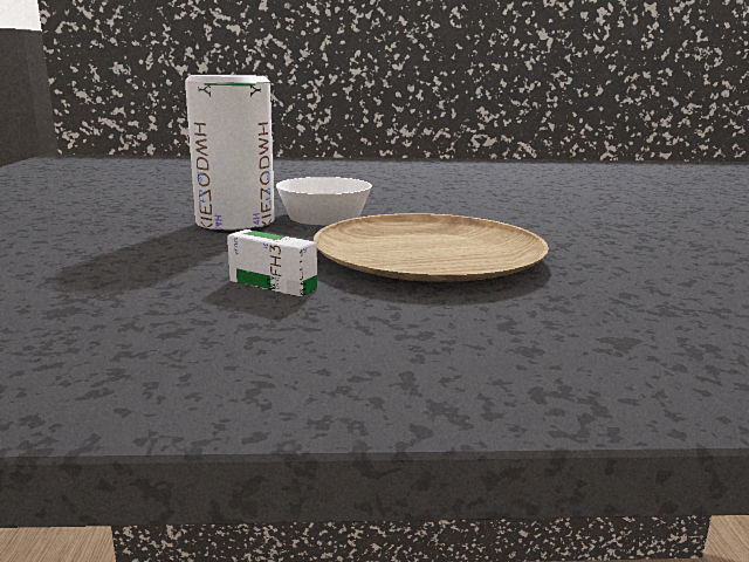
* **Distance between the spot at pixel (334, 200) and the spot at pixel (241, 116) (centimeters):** 10.2
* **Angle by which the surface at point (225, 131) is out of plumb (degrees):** 0
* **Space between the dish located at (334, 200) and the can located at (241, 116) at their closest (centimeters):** 0.6
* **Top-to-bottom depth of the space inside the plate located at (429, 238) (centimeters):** 1.1
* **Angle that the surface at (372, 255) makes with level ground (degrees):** 0
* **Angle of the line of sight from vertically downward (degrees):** 71
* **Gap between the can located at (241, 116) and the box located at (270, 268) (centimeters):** 10.6
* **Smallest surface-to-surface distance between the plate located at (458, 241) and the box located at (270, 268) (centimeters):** 2.3
